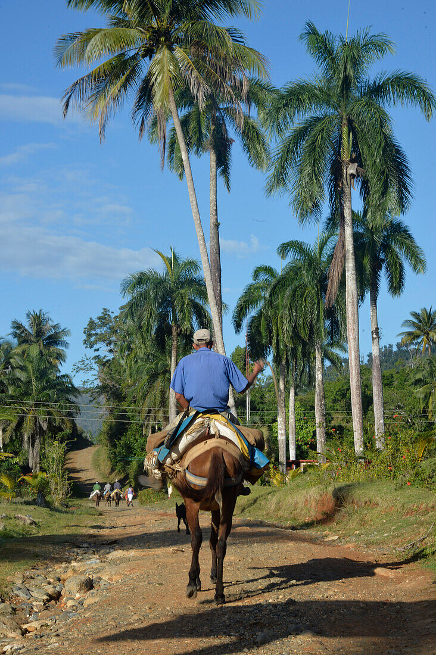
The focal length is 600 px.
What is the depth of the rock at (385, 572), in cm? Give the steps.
Edges: (373, 570), (395, 574)
True size: about 30.0 cm
Apparent size = sqrt((395 - 373)^2 + (574 - 570)^2) = 22 px
Depth = focal length * true size / apparent size = 600 * 30.0 / 22 = 818.2 cm
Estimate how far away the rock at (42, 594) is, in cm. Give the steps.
Edges: (31, 590), (51, 599)
True size: about 31.4 cm
Apparent size = sqrt((51 - 31)^2 + (599 - 590)^2) = 22 px
Depth = focal length * true size / apparent size = 600 * 31.4 / 22 = 856.4 cm
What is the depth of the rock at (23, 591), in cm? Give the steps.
Edges: (12, 586), (31, 596)
True size: about 31.7 cm
Apparent size = sqrt((31 - 12)^2 + (596 - 586)^2) = 21 px
Depth = focal length * true size / apparent size = 600 * 31.7 / 21 = 905.7 cm
